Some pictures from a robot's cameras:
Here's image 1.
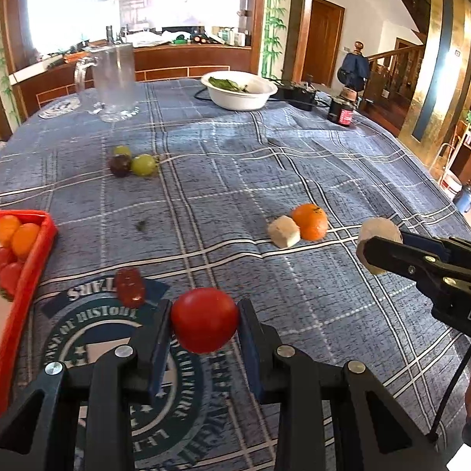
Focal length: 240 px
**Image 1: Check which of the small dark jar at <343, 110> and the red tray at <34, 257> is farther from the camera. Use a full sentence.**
Of the two, the small dark jar at <343, 110> and the red tray at <34, 257>, the farther is the small dark jar.

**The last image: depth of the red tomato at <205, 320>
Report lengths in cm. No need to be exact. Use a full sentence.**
The distance between the camera and the red tomato at <205, 320> comes out to 10 cm.

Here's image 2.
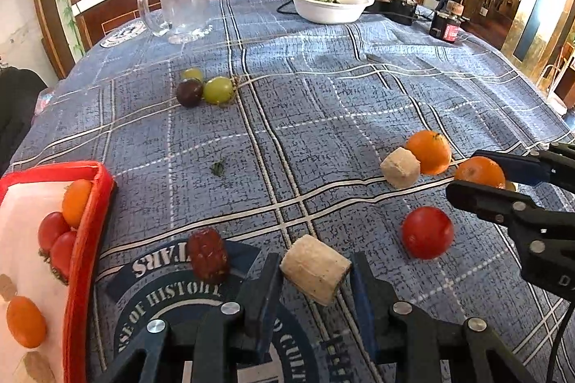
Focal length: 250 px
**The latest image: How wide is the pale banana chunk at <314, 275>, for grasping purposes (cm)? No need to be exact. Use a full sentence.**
Measured across, the pale banana chunk at <314, 275> comes to 3 cm.

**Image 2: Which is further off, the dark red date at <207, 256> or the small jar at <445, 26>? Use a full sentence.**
Comparing the small jar at <445, 26> and the dark red date at <207, 256>, the more distant object is the small jar.

